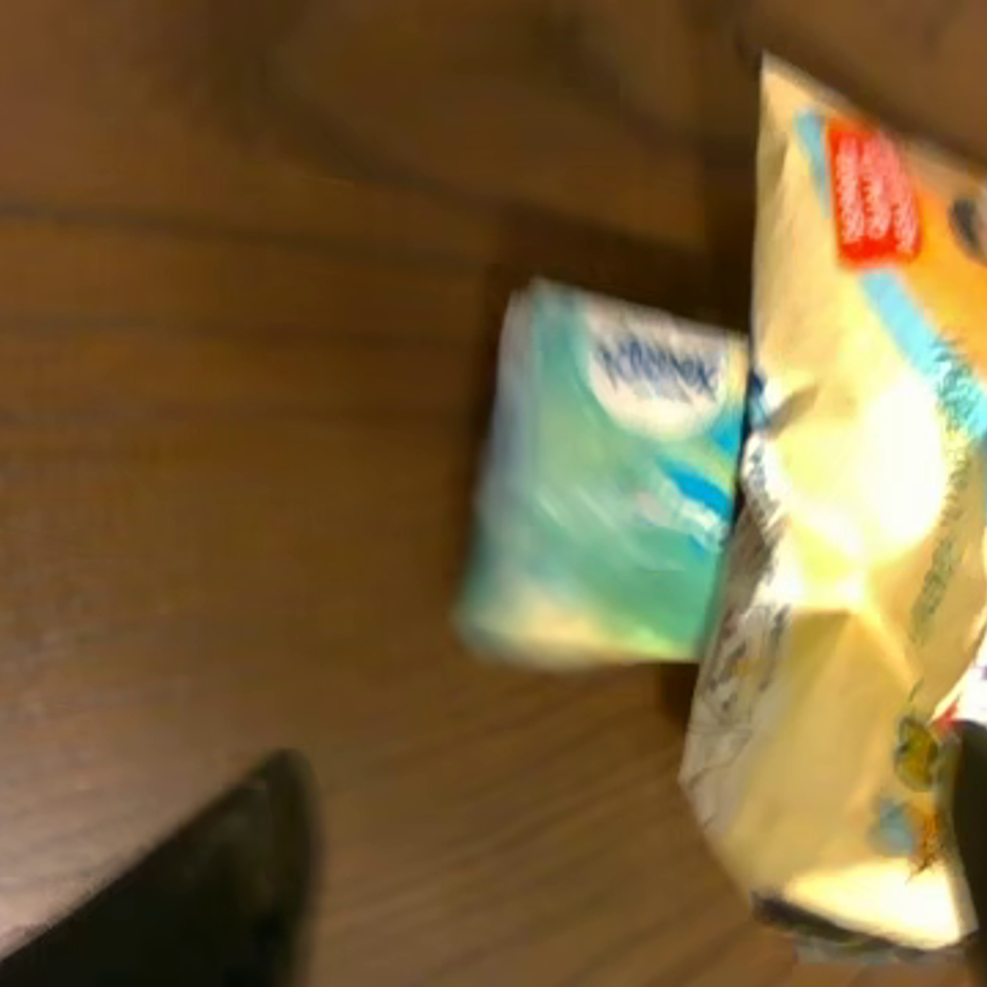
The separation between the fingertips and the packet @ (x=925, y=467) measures 12cm.
